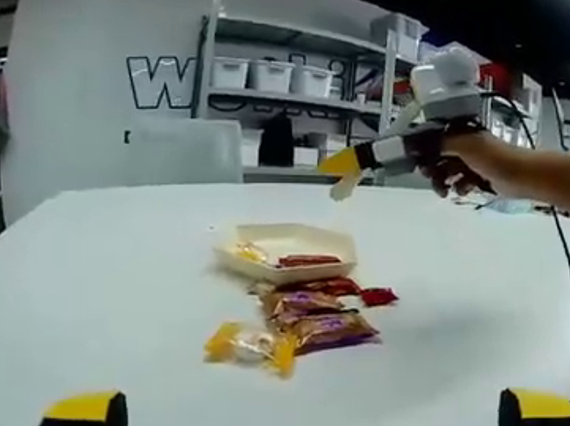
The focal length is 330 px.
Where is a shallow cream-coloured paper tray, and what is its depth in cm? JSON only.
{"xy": [280, 240], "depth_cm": 56.5}
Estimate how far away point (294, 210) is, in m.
0.84
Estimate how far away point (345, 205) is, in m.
0.98
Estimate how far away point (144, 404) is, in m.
0.20
